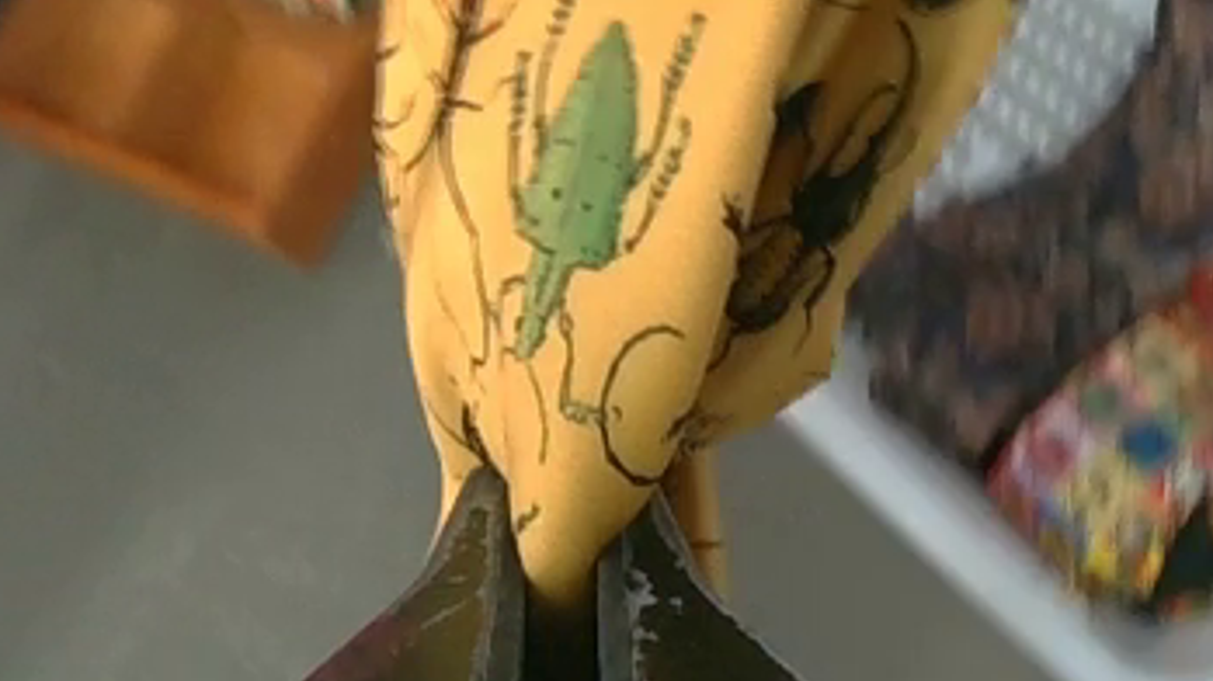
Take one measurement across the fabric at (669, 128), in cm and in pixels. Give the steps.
Actual span ≈ 5.1 cm
Edge pixels: (375, 106), (937, 148)
Apparent span = √((937 - 375)² + (148 - 106)²) = 564 px
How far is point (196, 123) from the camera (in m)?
0.613
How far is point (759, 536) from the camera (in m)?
0.505
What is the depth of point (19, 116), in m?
0.591
